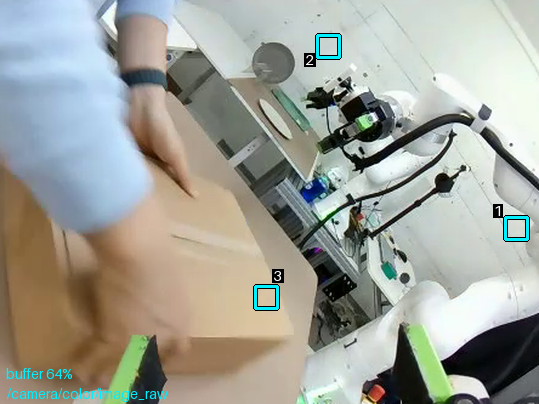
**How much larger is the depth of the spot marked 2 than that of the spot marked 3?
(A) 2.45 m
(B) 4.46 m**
A

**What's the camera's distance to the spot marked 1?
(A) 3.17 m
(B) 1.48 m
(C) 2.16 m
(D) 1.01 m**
A

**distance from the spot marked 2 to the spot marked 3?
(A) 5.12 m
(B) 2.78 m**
B

